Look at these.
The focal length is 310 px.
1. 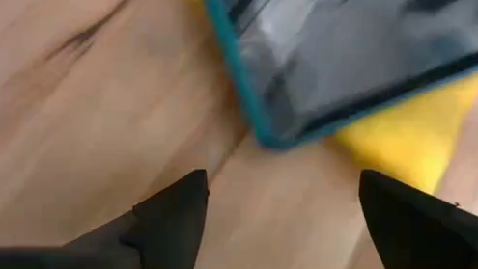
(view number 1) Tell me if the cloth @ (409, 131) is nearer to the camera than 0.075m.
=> Nope
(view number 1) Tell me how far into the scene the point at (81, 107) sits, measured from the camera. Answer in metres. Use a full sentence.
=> In camera coordinates, the point at (81, 107) has a depth of 0.108m.
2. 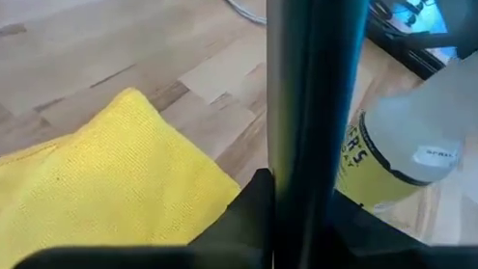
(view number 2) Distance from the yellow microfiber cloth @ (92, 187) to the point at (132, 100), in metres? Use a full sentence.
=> Measured point to point, the point at (132, 100) and the yellow microfiber cloth @ (92, 187) are 0.071m apart.
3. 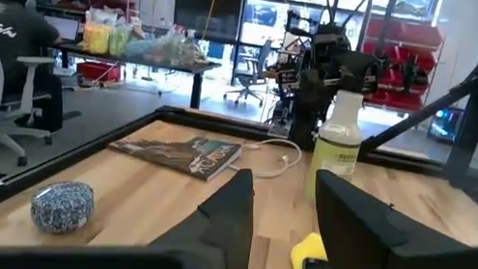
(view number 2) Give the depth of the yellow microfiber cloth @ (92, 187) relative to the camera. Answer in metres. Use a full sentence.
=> The yellow microfiber cloth @ (92, 187) has a depth from the camera of 0.216m.
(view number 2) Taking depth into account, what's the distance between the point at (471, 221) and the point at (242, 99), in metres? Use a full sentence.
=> The segment joining the point at (471, 221) and the point at (242, 99) has a length of 0.324m.
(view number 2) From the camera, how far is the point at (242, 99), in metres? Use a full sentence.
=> Seen from the camera, the point at (242, 99) lies at a depth of 0.351m.
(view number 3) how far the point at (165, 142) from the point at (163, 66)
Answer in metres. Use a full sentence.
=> The point at (165, 142) and the point at (163, 66) are 1.953m apart.
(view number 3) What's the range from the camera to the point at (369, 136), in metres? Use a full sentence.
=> Along the camera's viewing axis, the point at (369, 136) is 0.763m out.
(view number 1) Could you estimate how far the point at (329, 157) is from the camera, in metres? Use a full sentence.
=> The depth at the point at (329, 157) is 0.140m.
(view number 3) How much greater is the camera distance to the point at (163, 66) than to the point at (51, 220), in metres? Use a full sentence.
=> Along the optical axis, the point at (163, 66) is offset behind the point at (51, 220) by 2.137m.
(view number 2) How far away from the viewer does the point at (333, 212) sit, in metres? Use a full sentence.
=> From the lens, the point at (333, 212) is about 0.071m away.
